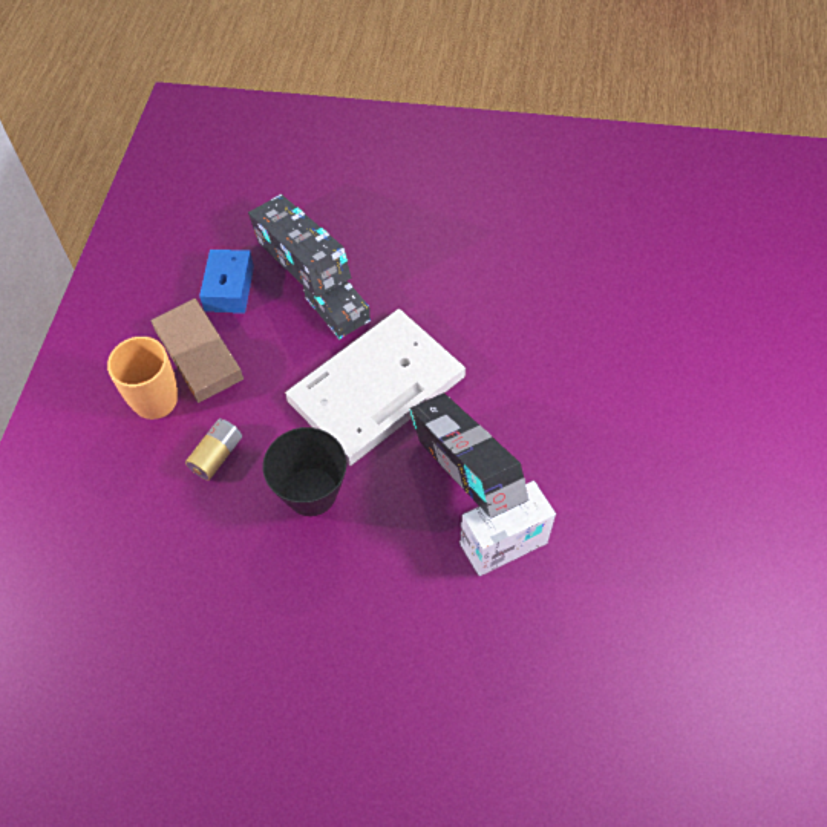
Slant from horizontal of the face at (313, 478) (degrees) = 0
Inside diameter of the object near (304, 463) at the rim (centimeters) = 8.4
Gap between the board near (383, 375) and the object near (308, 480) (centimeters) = 2.0
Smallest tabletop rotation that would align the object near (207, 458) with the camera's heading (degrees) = 31
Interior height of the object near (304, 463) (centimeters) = 6.4
